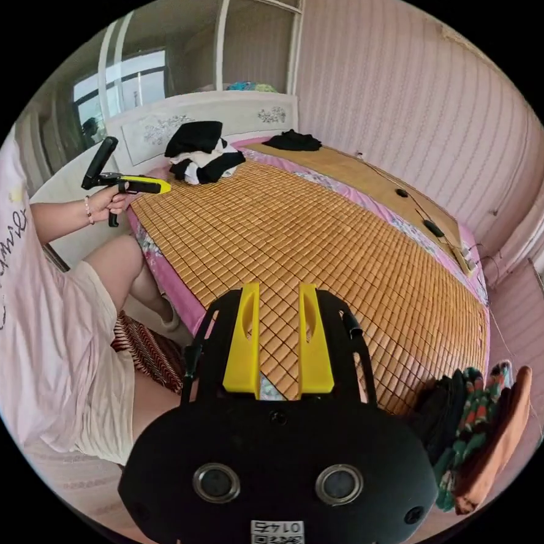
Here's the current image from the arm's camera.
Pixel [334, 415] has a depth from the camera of 1.6 inches.
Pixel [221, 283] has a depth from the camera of 16.2 inches.
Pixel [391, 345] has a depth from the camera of 13.0 inches.
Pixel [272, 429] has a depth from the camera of 1.5 inches.
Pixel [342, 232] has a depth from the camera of 22.6 inches.
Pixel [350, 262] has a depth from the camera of 19.1 inches.
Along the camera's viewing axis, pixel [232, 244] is 19.7 inches out.
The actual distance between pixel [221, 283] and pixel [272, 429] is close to 15.5 inches.
